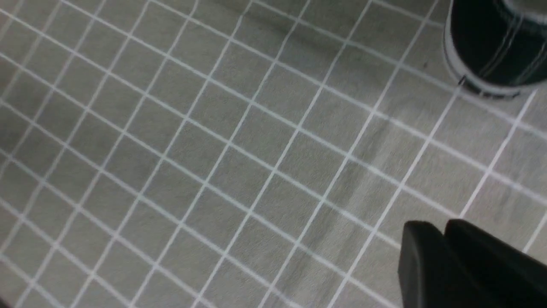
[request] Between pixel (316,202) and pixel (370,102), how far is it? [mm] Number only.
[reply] 94
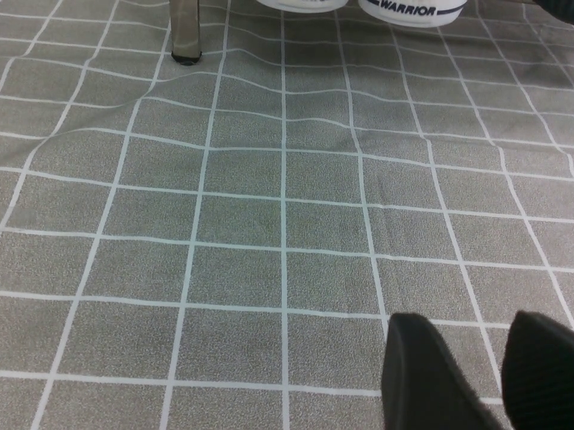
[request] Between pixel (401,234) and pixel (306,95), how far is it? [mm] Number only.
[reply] 161
